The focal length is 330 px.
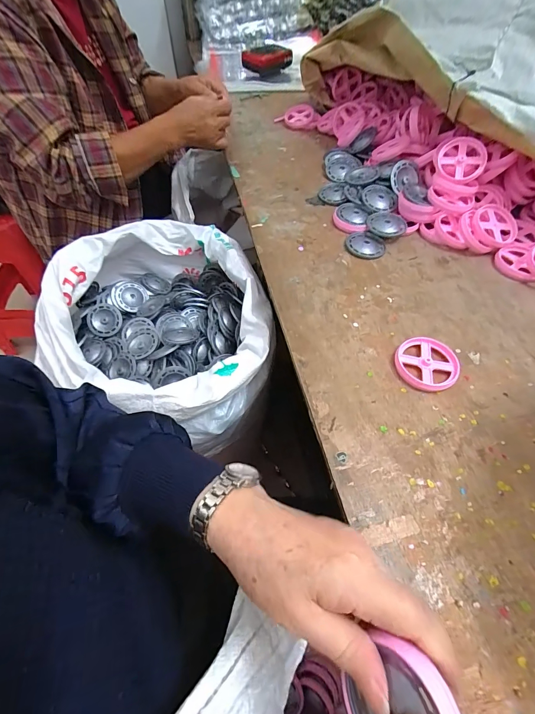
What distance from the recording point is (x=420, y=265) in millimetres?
462

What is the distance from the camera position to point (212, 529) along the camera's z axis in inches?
8.40

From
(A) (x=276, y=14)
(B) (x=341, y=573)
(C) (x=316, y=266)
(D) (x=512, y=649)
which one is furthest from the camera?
(A) (x=276, y=14)

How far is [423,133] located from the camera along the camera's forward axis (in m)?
0.583

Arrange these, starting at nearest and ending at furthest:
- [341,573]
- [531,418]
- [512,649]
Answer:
[341,573], [512,649], [531,418]

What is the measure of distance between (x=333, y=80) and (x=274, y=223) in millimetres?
427

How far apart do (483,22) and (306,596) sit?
0.830 m

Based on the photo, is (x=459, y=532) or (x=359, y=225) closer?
(x=459, y=532)

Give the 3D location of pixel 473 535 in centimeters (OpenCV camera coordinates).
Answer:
(16.7, 14.5, 26.8)

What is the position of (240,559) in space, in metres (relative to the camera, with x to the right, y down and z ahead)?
(-0.016, 0.121, 0.197)

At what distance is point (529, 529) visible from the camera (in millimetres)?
270

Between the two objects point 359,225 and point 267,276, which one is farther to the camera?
point 359,225

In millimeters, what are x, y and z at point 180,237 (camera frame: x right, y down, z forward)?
(-162, -223, 615)

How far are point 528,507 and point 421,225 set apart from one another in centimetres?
39.8

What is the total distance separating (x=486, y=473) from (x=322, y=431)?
150 millimetres

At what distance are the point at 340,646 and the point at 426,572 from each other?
11.6cm

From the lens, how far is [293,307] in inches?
16.05

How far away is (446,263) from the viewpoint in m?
0.464

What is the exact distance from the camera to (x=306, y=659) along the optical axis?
1.775 feet

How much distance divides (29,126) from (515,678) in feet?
2.682

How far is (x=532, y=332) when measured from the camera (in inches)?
15.64

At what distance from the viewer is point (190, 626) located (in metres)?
0.315
